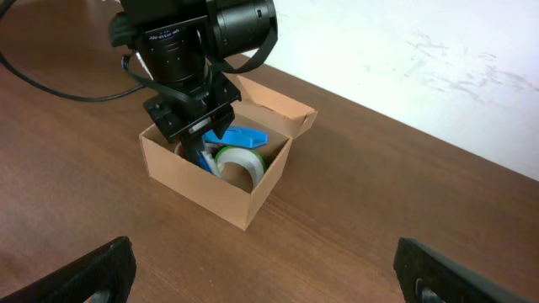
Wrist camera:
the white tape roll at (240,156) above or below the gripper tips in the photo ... Above
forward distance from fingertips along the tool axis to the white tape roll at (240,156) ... 34.0 centimetres
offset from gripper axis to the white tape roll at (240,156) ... Left by 4.7 centimetres; down by 12.7 centimetres
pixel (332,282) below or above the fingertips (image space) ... Below
